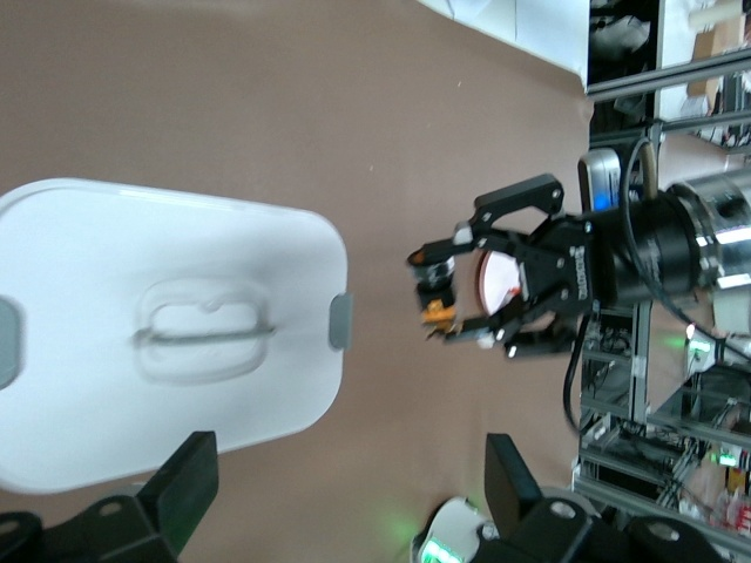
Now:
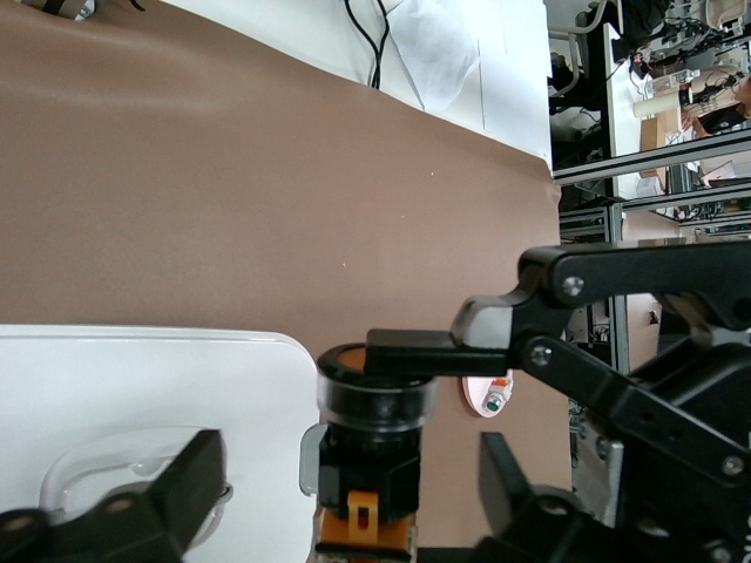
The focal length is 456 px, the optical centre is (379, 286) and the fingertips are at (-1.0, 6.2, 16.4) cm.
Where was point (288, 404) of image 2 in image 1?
[319, 271]
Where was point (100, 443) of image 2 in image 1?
[176, 283]
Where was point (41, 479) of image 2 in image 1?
[134, 303]
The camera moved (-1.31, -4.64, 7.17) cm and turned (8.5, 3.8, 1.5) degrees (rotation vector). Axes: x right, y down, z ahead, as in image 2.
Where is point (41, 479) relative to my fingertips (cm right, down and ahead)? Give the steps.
Match in image 1: (134, 303)
Lens distortion: small
Corrected for the turn = (134, 303) rotated by (-8.5, -3.8, -1.5) degrees = (90, 381)
Shift in y = 381 - 479 = -98 px
Pixels from centre = 381 - 286 = 95 px
Depth = (focal length * move down - pixels from centre * move ahead) / shift = (456 * (-4.64) - 95 * 7.17) / (-98) = (-2115.84 - 681.15) / (-98) = -2796.99 / (-98) = 28.5 cm
Right of the camera: about -21.3 cm
Down from the camera: about 12.2 cm
From the fingertips = (right, down, depth) - fingertips = (-21.3, 12.2, 28.5) - (-1.0, 6.2, 16.4) = (-20.3, 6.0, 12.1) cm
Would the fingertips close on that exact spot? no
